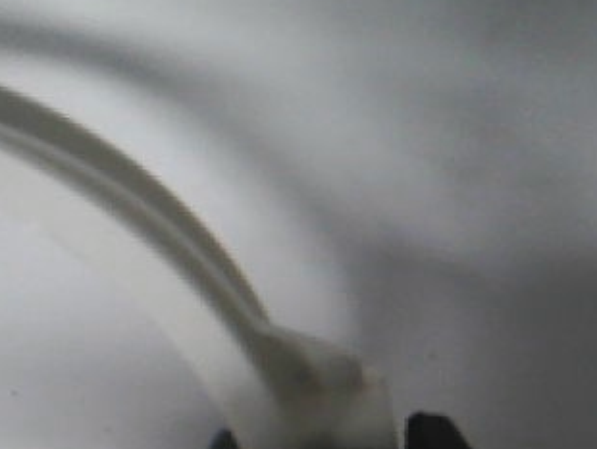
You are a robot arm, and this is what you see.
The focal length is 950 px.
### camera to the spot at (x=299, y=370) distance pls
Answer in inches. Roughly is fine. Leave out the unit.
5

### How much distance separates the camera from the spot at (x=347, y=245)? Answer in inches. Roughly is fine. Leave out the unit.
6

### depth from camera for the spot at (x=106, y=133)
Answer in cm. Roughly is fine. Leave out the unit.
15

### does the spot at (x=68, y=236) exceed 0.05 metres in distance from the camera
yes

